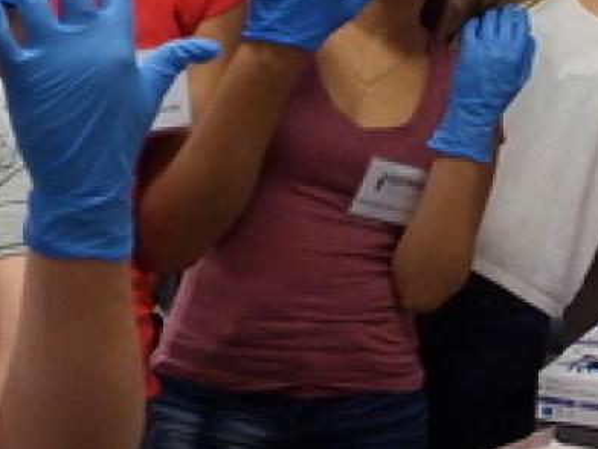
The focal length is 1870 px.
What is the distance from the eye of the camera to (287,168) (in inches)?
80.1

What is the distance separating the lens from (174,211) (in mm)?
1962

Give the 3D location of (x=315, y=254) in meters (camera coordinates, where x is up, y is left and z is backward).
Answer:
(-0.03, -0.02, -2.03)

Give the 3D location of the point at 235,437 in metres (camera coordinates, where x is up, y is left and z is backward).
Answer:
(-0.22, 0.06, -1.99)

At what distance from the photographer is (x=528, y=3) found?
2426mm

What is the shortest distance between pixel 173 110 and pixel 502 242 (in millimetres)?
580

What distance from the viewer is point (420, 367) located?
212 cm

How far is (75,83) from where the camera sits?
1037mm

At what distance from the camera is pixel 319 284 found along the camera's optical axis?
79.5 inches

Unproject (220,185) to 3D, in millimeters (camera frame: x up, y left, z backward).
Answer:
(41, 80, -1968)

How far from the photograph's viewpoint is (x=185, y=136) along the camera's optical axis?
1966 mm

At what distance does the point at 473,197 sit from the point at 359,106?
163 mm

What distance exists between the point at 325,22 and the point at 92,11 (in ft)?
2.93

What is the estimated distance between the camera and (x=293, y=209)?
2030mm

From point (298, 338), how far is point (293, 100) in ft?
0.85

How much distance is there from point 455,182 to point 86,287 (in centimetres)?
104

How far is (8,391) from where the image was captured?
1.13m
